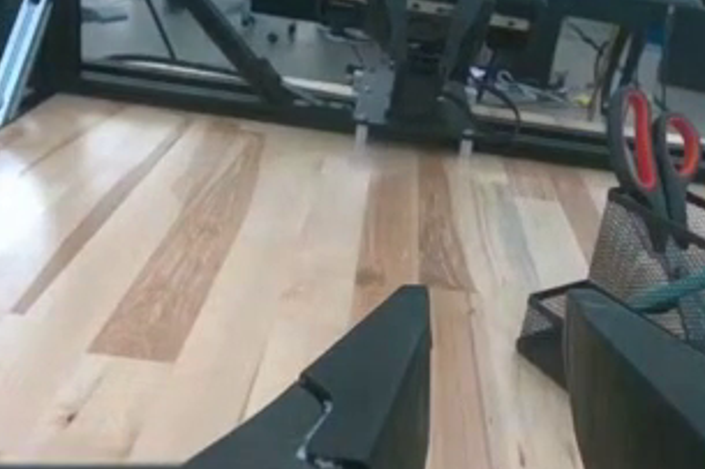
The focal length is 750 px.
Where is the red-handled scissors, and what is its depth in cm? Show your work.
Pixel: (652, 179)
Opposite edges: (608, 146), (698, 165)
Apparent size = √((698 - 608)² + (165 - 146)²) = 92 px
Real size ≈ 5.7 cm
Depth = focal length · real size / apparent size = 750 · 5.7 / 92 = 46.5 cm
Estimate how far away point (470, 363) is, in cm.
43.6
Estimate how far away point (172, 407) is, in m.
0.361
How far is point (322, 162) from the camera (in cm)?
68.7
